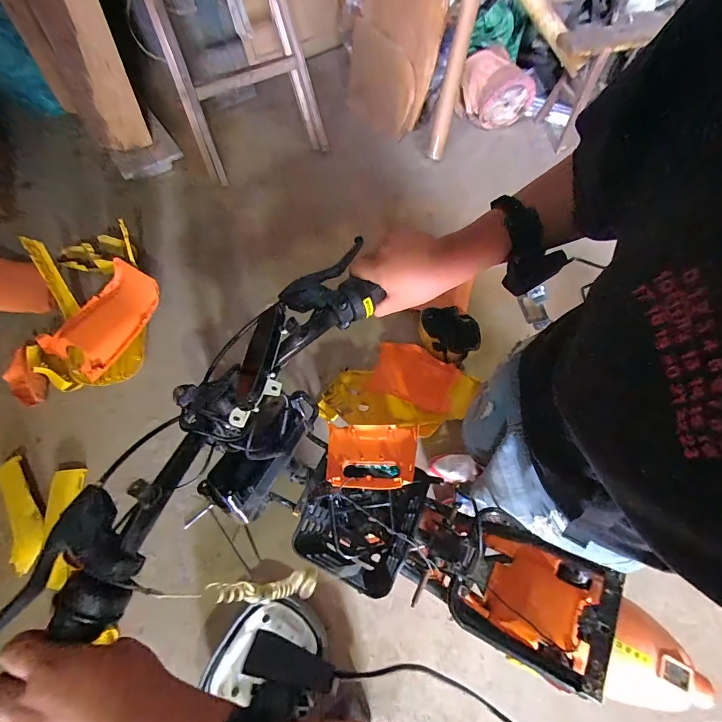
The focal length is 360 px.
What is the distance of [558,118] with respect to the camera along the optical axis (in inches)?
88.65

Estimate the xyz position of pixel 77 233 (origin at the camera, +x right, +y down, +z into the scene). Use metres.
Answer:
(-1.530, -0.689, 1.964)

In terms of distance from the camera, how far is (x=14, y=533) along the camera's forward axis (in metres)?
1.218

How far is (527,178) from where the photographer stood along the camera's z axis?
2.335m

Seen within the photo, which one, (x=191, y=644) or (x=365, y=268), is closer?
(x=365, y=268)

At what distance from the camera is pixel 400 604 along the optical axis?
119.7cm

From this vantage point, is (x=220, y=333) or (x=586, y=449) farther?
(x=220, y=333)

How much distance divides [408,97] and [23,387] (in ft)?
7.824

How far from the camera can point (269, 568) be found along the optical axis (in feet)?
3.895

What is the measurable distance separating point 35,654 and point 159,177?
2.519 m

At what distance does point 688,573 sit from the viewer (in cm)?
23.2

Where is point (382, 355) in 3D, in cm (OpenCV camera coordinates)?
(8.1, -2.1, 137.9)

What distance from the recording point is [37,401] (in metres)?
1.412

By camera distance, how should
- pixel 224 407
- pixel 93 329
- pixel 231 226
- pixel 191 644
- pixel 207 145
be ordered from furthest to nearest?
1. pixel 207 145
2. pixel 231 226
3. pixel 93 329
4. pixel 191 644
5. pixel 224 407

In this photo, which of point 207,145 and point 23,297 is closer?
point 23,297

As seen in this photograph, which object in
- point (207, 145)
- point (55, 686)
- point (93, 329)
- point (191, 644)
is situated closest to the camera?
point (55, 686)

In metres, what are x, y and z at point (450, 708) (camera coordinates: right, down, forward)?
(0.246, 0.955, 1.000)

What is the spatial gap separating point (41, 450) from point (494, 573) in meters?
1.612

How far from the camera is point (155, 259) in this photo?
1705mm

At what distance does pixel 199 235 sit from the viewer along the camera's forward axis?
1708mm

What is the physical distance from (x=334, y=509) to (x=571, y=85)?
2.402 m

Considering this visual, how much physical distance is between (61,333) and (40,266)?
287 millimetres

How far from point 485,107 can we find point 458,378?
159.7 centimetres
